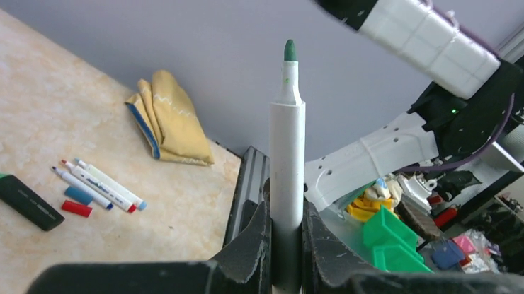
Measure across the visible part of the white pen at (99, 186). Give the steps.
True span ≈ 11.2 cm
Opposite edges: (61, 160), (133, 210)
Span in the image = √((133 − 61)² + (210 − 160)²) = 88 px
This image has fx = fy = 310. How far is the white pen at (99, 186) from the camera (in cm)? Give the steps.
Distance = focal length × true span ÷ span in the image = 310 × 11.2 ÷ 88 = 39.5 cm
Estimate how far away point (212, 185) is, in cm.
57.7
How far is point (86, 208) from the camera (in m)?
0.37
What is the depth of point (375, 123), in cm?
75.6
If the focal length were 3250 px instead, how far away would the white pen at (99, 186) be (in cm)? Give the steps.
Distance = focal length × true span ÷ span in the image = 3250 × 11.2 ÷ 88 = 413.6 cm
